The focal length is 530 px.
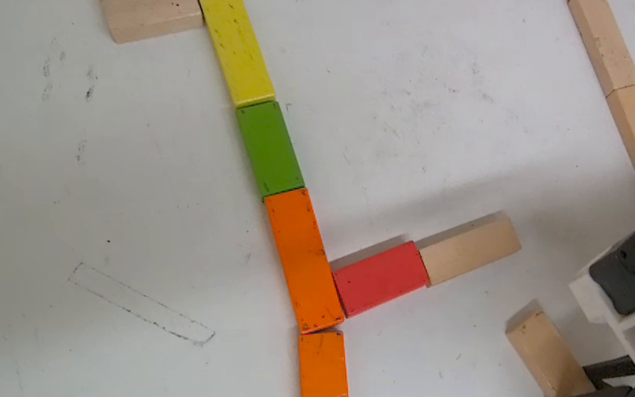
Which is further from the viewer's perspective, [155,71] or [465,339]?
[155,71]

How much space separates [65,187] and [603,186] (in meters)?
0.382

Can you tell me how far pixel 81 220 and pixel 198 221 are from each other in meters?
0.067

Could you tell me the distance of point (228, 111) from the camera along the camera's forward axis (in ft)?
1.278

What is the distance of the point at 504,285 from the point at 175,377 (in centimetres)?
22.3

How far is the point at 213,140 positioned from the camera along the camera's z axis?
382 mm

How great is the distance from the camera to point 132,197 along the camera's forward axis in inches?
14.43

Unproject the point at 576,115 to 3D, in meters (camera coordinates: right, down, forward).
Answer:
(0.215, -0.064, 0.407)

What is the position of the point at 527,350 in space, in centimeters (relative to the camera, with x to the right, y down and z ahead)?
(14.8, 10.0, 34.2)

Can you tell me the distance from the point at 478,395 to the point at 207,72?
281 millimetres

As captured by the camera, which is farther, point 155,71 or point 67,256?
point 155,71

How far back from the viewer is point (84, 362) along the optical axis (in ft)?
1.093

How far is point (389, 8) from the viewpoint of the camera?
42.5 centimetres

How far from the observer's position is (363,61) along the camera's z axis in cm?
40.9

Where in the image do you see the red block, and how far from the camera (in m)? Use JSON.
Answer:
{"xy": [381, 278], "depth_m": 0.343}

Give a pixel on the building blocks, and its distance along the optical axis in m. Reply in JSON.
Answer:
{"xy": [305, 259], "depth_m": 0.346}

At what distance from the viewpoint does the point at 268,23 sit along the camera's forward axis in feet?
1.357

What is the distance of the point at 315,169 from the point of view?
1.245 feet

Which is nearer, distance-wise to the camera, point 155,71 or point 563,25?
point 155,71
